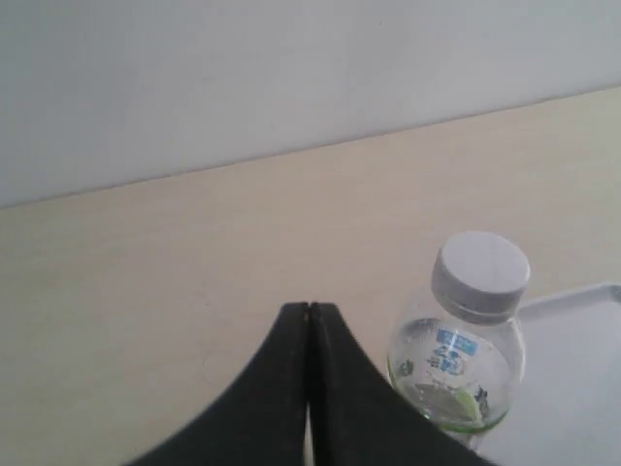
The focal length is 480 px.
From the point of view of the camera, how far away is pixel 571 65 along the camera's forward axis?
30.41 inches

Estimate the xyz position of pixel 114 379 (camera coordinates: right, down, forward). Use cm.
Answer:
(-17.0, 14.6, 42.0)

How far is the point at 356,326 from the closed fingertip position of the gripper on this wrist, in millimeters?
354

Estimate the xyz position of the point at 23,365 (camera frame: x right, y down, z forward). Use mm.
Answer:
(-254, 137, 430)

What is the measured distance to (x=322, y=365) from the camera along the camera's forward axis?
88mm

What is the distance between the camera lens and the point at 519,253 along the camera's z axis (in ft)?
0.713

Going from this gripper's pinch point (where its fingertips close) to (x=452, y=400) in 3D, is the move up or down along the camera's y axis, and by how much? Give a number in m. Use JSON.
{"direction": "down", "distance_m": 0.067}

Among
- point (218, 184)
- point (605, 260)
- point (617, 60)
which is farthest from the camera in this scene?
point (617, 60)

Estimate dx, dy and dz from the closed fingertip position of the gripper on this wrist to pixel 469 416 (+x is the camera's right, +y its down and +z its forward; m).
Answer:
(0.080, 0.073, 0.126)

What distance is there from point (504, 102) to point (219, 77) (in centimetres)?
46.9

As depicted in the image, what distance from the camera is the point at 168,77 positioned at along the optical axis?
0.562 metres

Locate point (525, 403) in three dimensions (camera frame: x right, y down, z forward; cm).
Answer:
(18.0, 16.0, 40.2)

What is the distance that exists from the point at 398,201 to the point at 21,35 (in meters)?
0.452

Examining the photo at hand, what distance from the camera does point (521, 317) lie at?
468 millimetres

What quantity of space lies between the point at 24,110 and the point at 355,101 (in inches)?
16.16

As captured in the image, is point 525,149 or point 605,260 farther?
point 525,149

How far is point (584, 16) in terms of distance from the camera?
0.708 metres

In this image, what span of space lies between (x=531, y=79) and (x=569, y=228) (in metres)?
0.305

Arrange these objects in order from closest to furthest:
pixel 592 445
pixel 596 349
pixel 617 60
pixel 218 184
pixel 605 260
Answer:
pixel 592 445 → pixel 596 349 → pixel 605 260 → pixel 218 184 → pixel 617 60

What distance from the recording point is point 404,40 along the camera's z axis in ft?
2.094

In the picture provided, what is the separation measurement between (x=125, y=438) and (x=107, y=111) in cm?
36.1

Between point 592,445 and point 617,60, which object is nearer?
point 592,445

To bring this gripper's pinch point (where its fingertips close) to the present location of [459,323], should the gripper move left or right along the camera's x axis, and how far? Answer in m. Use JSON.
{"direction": "right", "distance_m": 0.068}

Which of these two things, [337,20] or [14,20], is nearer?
[14,20]

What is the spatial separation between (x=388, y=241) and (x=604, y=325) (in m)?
0.225

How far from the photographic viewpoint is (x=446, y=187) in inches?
24.99

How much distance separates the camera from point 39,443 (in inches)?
14.85
